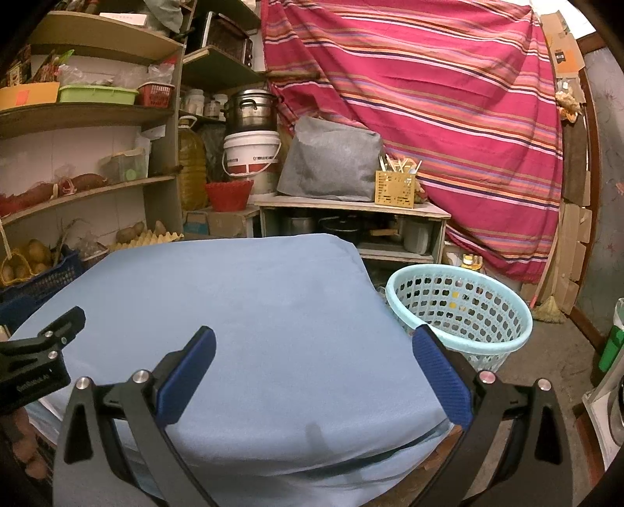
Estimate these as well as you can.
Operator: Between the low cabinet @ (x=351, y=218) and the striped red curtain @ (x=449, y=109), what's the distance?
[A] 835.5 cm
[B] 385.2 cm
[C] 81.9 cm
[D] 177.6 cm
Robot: C
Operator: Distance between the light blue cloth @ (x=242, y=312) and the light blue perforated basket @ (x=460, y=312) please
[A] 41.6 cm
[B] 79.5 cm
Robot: A
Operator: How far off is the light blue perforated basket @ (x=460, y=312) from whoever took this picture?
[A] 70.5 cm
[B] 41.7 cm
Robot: B
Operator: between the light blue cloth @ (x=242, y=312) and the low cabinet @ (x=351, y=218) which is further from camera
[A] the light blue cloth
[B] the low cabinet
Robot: B
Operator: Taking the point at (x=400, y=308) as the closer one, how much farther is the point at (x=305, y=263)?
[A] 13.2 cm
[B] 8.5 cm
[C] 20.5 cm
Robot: C
